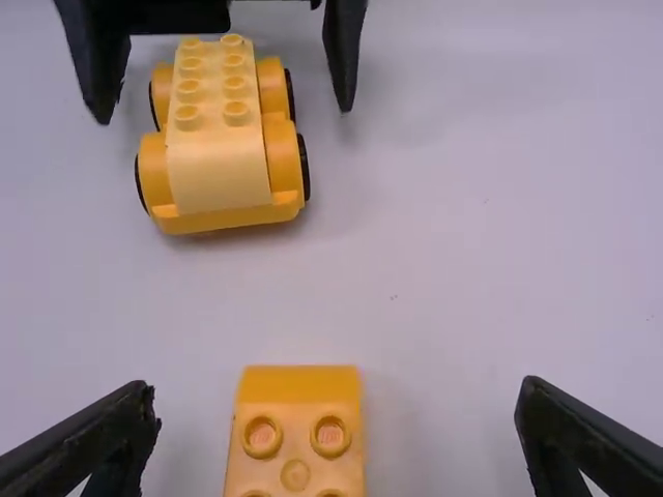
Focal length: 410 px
If arms enter from the left and right edges of the photo and the nearer arm always does the grasp, should the right arm take the yellow car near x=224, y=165?

No

A hand reaching in from which edge of the photo is more likely to knock the yellow car, left or right?

Left

